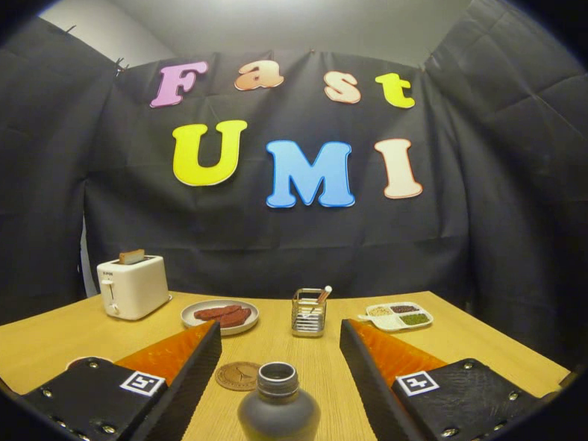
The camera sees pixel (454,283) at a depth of 68.6 centimeters.
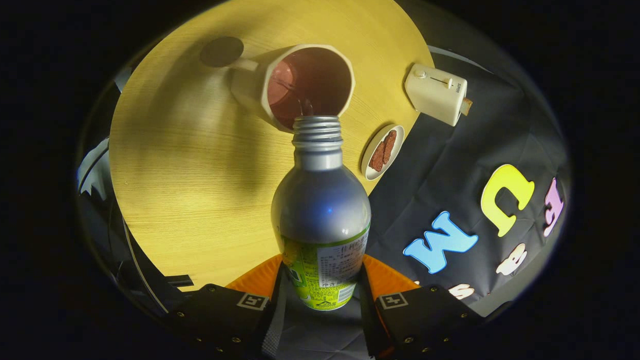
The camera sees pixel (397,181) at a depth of 69.8 centimeters.
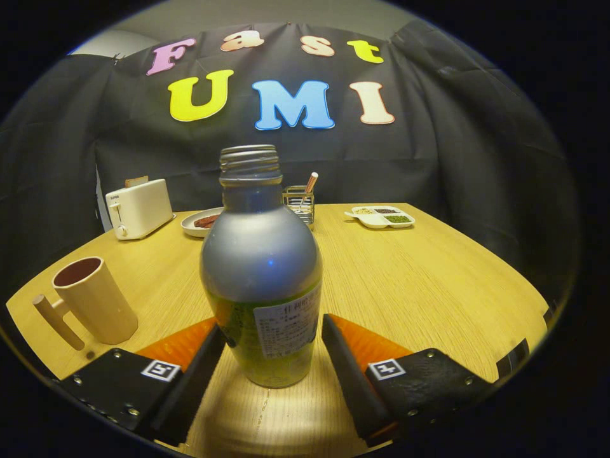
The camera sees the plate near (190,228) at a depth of 44.5 centimeters.
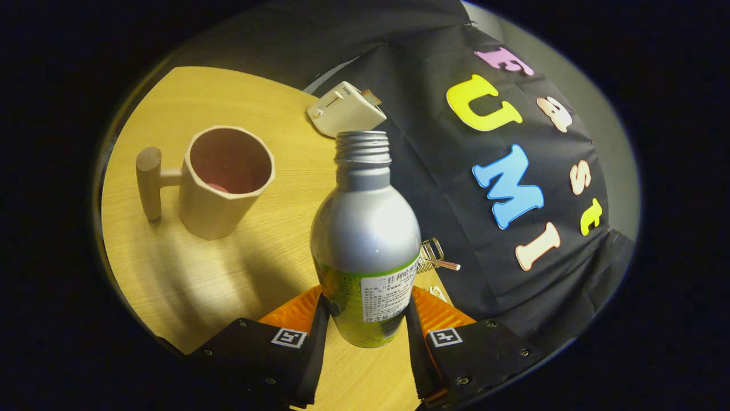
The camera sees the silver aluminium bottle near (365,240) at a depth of 7.9 centimeters.
